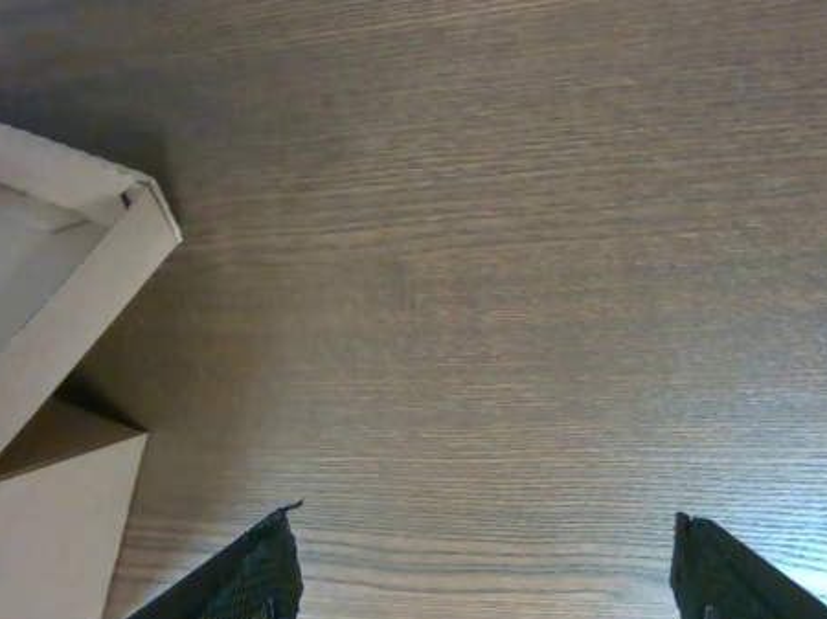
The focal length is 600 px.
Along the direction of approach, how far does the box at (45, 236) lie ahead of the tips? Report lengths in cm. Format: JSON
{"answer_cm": 21.4}
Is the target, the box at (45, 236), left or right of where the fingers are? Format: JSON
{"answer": "left"}
